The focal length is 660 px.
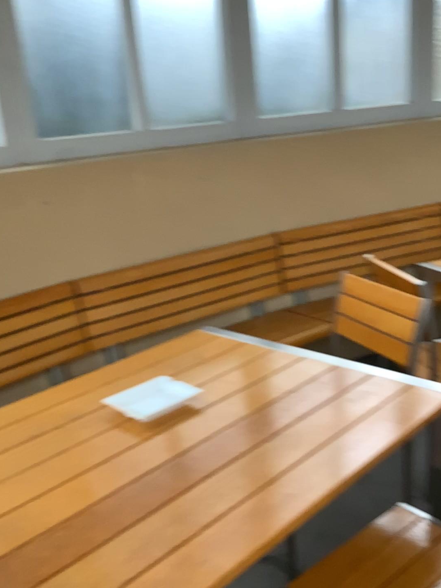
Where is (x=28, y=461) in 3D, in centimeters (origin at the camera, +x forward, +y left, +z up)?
(143, 42, -36)

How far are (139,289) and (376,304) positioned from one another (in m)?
1.15

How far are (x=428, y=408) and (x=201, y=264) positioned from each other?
1.62 meters

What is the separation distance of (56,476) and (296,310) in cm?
206

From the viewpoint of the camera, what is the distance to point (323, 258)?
3.49 metres

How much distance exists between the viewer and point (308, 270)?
3.46 m

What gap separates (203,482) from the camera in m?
1.30

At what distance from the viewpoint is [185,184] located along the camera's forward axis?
306 centimetres

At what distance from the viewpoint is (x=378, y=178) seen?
3.63 meters

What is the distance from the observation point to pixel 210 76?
320 cm

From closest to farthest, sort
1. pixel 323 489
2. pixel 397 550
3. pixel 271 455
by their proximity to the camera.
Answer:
pixel 323 489, pixel 271 455, pixel 397 550

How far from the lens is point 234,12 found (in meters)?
3.17

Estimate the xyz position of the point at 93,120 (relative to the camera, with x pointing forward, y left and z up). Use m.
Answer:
(2.90, 0.55, 0.75)

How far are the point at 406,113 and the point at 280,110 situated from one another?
771 millimetres

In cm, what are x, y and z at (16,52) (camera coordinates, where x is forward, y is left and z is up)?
(264, 80, 95)

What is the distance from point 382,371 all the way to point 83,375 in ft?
2.77

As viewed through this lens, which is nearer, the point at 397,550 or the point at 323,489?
the point at 323,489

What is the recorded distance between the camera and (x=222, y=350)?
196 cm

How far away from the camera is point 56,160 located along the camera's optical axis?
2.73 m

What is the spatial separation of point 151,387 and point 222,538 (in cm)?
64

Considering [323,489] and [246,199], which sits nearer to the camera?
[323,489]

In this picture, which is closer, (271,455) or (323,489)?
(323,489)

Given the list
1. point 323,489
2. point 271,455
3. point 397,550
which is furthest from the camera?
point 397,550
